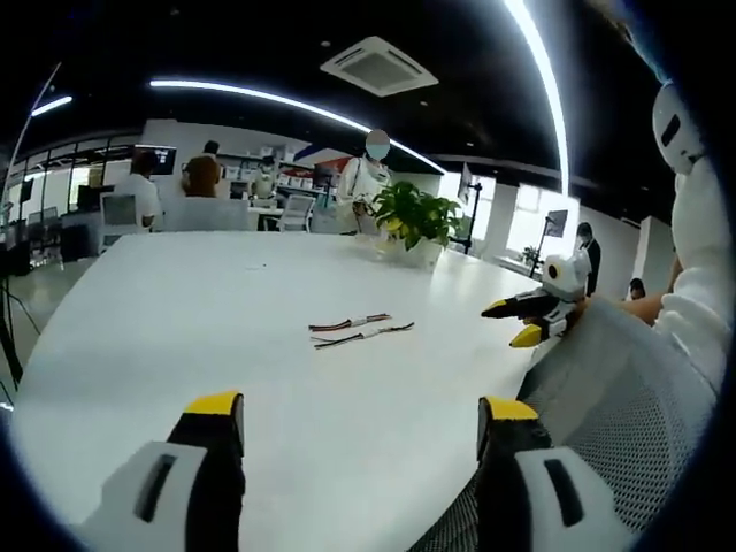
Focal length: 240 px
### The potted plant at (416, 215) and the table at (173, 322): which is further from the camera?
The potted plant is the more distant one.

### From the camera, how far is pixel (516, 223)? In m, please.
Approximately 4.36 meters.

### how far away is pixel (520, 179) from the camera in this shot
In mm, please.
I'd estimate 4218 millimeters.

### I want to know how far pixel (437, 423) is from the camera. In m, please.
0.20 meters from the camera.

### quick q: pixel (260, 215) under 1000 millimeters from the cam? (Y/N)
N

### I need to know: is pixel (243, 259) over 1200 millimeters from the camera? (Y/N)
N

